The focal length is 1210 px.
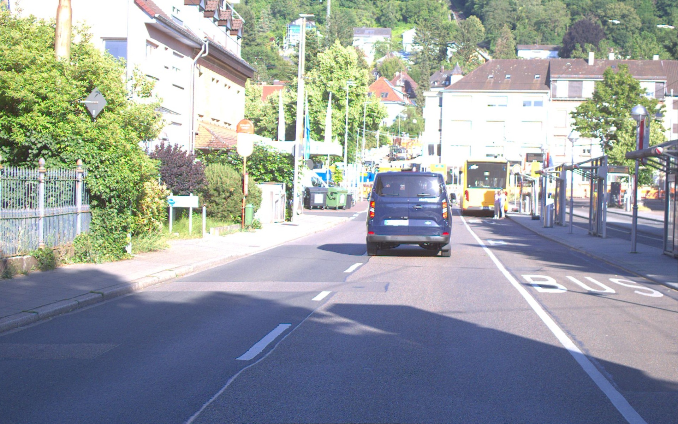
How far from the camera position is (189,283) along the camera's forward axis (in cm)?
2036

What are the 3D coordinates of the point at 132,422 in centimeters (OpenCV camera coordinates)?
(-138, 145, 819)

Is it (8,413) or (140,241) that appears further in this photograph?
(140,241)

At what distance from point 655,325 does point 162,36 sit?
108 ft

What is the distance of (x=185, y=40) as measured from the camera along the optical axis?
159ft

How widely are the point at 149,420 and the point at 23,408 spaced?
1.05 m

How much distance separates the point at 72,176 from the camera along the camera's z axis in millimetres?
22288

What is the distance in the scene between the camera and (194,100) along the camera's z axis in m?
50.4

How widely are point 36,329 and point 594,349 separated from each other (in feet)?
20.3

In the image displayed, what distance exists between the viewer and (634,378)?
33.7 feet

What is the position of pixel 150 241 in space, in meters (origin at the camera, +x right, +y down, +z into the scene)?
(-3.96, 0.72, 25.82)

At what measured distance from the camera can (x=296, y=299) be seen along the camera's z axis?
1736cm

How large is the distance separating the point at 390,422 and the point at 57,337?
582cm

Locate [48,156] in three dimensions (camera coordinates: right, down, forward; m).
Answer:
(-5.48, -0.97, 23.06)

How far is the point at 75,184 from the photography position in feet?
73.2

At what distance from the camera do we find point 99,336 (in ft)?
42.5

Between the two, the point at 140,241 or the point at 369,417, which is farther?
the point at 140,241

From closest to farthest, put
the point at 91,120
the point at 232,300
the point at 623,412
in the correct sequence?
the point at 623,412, the point at 232,300, the point at 91,120

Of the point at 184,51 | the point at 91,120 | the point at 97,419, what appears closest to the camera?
the point at 97,419

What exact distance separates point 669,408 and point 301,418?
2729 mm

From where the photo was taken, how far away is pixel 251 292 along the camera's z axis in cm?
1863

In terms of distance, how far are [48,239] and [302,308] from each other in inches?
204

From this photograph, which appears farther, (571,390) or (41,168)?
(41,168)
